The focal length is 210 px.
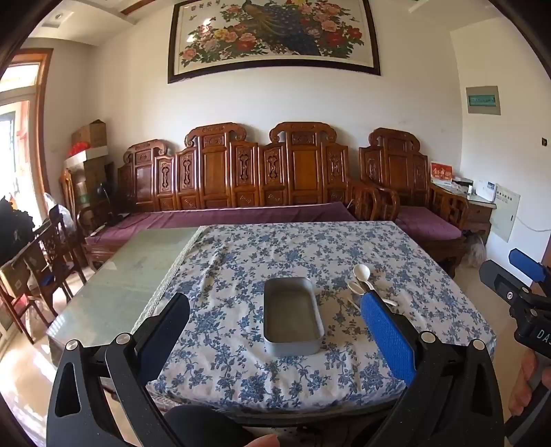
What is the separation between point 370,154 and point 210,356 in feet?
5.64

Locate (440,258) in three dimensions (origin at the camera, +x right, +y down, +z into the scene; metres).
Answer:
(1.126, 0.169, 1.115)

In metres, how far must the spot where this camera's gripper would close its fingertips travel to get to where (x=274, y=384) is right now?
0.32

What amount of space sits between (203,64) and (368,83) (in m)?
1.39

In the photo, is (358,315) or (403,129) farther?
(403,129)

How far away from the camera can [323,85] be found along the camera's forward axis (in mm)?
1364

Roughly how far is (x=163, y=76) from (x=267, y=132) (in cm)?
114.4

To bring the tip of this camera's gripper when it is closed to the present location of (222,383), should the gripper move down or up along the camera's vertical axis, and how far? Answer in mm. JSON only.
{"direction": "down", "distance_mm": 255}

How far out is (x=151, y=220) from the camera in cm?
144.9

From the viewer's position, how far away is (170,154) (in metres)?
1.61

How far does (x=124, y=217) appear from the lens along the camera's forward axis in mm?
1542

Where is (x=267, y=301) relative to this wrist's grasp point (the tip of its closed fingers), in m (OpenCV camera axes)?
(-0.020, 0.143, 0.411)

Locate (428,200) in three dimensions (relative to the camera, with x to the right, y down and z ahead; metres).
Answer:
(1.359, -0.300, 1.510)

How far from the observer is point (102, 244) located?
1171 mm

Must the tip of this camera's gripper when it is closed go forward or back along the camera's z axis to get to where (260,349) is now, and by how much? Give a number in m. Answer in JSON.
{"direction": "forward", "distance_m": 0.277}

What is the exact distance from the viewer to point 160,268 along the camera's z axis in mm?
687

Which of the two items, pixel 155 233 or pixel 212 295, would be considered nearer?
pixel 212 295

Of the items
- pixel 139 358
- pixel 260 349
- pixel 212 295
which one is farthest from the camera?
pixel 212 295

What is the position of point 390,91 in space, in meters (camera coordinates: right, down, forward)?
(0.994, -1.235, 1.320)

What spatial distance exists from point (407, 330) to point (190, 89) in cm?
197.4

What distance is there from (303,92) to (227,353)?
174.0cm

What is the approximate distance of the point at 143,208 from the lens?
5.470 feet

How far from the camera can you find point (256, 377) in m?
0.34

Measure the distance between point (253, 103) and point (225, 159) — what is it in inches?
20.16

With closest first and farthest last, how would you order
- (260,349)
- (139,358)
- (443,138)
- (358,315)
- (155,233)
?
1. (139,358)
2. (260,349)
3. (358,315)
4. (155,233)
5. (443,138)

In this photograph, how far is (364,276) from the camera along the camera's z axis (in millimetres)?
606

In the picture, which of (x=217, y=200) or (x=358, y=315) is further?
(x=217, y=200)
